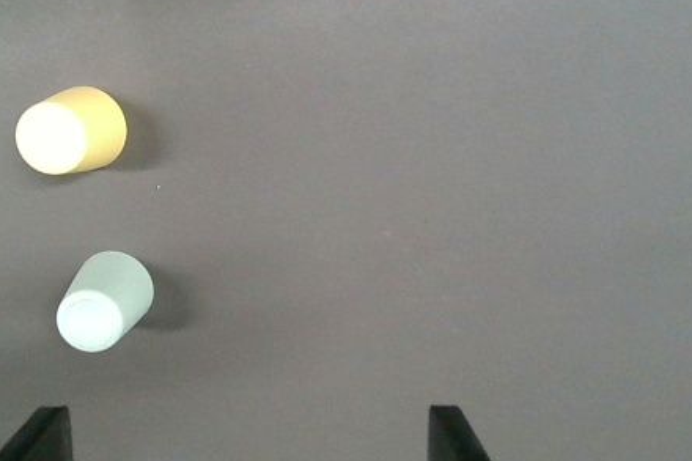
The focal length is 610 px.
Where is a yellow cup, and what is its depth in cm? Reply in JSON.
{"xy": [73, 132], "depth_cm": 47.6}
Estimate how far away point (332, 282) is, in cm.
59.7
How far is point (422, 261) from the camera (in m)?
0.59
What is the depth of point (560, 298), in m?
0.60
